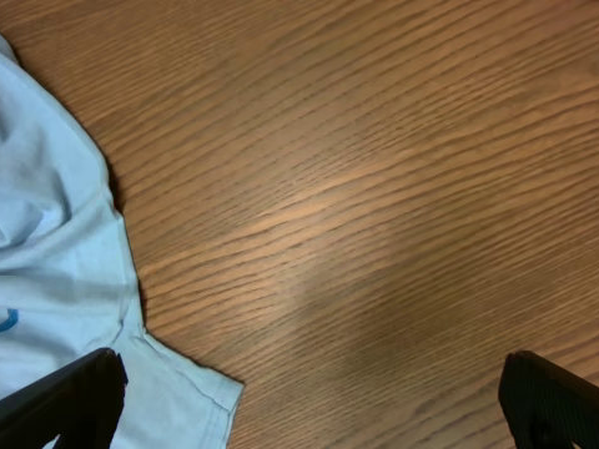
Depth of the spot at <0, 94> from the viewer, in inches?

about 11.6 in

How far does the spot at <287, 160> lie from the point of view of this shot, in inches?

about 11.6 in

The spot at <79, 202> to the spot at <338, 92>, how far, in inches?

about 8.3 in

Which is closer to the camera if you compare the spot at <587, 338> and the spot at <54, 432>?

the spot at <54, 432>

What's the range from the camera to the spot at <79, 202>, in inches?

about 12.2 in

Work out how far the spot at <115, 99> is from the camera's viewpoint. Give it in inches.

about 12.4 in

